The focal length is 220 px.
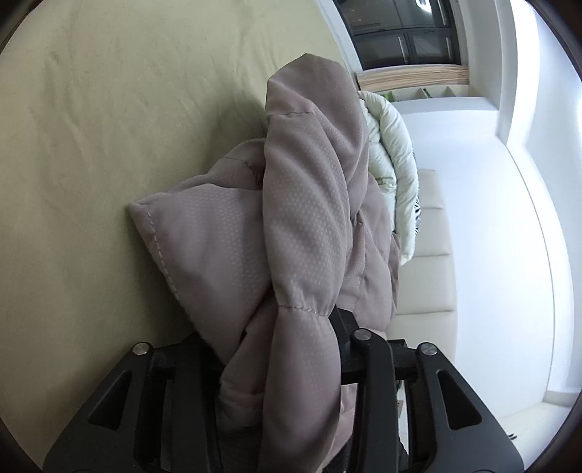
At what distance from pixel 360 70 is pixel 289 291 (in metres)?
3.17

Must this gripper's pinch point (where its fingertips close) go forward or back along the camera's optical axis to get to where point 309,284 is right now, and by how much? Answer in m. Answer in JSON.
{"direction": "back", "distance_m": 0.056}

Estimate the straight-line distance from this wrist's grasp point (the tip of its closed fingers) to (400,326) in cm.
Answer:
166.2

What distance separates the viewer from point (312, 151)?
0.287 feet

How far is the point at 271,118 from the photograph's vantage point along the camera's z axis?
98mm

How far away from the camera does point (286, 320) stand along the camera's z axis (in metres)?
0.07

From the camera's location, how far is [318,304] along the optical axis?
0.07m

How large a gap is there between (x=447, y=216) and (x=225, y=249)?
7.054 ft

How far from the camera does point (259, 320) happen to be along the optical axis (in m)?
0.07

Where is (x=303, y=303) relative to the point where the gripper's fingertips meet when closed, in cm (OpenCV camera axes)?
(0.6, -1.3, -5.9)

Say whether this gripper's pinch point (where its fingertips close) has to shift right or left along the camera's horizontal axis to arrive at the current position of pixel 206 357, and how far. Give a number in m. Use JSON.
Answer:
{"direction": "left", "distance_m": 0.029}

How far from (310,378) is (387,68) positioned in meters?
3.20

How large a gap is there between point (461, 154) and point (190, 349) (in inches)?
116.08

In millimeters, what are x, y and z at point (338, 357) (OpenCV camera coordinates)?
(19, 42, 69)

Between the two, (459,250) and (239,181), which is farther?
(459,250)

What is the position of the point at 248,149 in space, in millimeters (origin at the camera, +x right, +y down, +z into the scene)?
(-18, -43, 105)

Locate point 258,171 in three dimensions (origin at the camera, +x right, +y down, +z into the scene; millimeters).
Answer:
(-12, -29, 99)

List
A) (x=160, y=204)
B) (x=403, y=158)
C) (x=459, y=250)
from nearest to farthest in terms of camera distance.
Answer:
1. (x=160, y=204)
2. (x=403, y=158)
3. (x=459, y=250)

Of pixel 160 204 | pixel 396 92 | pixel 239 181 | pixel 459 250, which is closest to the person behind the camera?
pixel 160 204

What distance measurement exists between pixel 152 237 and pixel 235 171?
0.152 feet

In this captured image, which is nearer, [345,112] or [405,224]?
[345,112]

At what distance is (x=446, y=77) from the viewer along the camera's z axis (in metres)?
1.75

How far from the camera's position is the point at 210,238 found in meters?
0.08

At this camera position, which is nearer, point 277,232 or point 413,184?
point 277,232

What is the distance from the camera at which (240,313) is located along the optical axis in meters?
0.07

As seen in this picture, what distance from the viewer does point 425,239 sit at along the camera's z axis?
1.56m

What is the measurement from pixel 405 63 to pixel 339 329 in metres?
3.30
